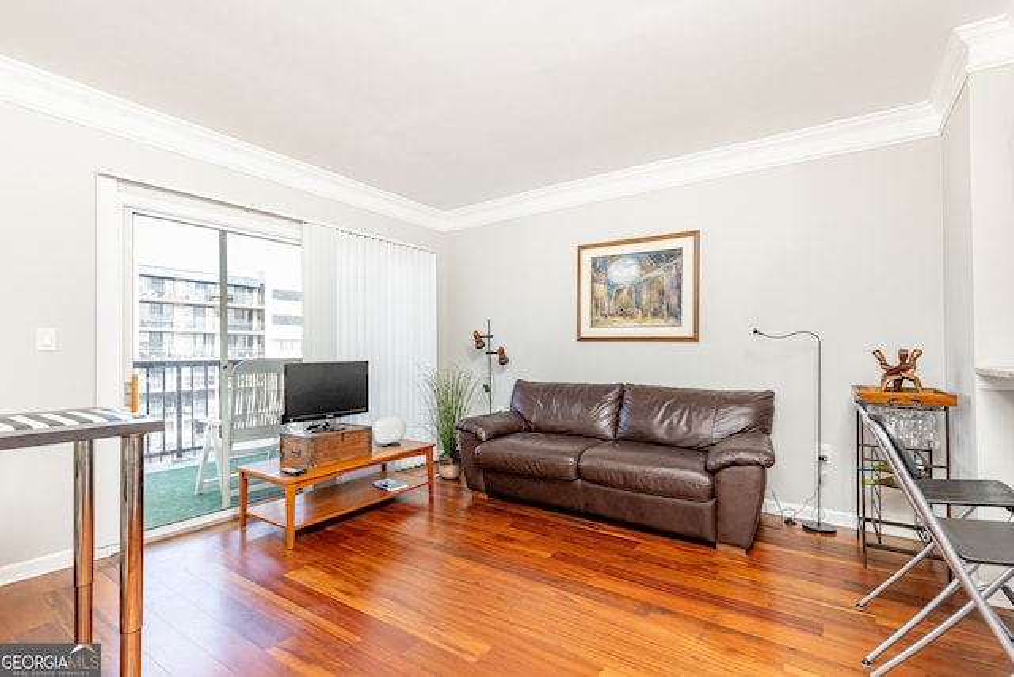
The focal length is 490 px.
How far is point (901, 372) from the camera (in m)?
2.633
